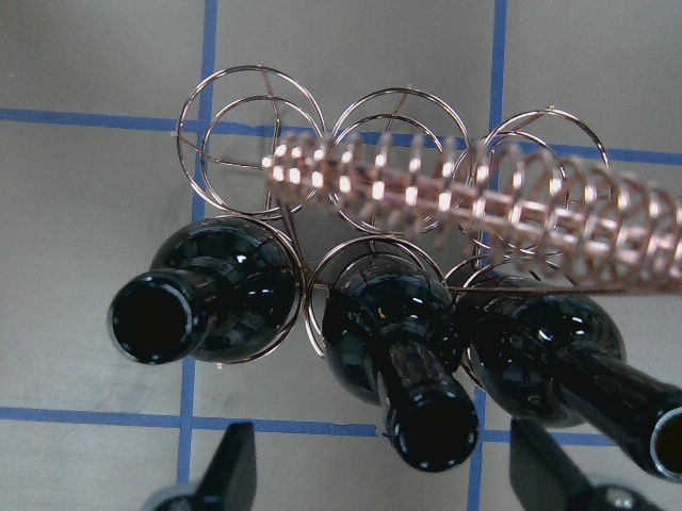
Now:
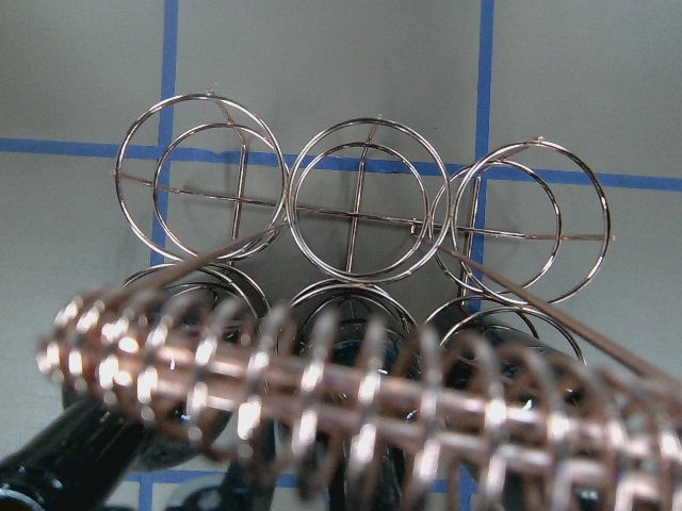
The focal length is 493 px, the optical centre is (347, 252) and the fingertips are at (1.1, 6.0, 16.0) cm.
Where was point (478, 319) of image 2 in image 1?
[491, 273]
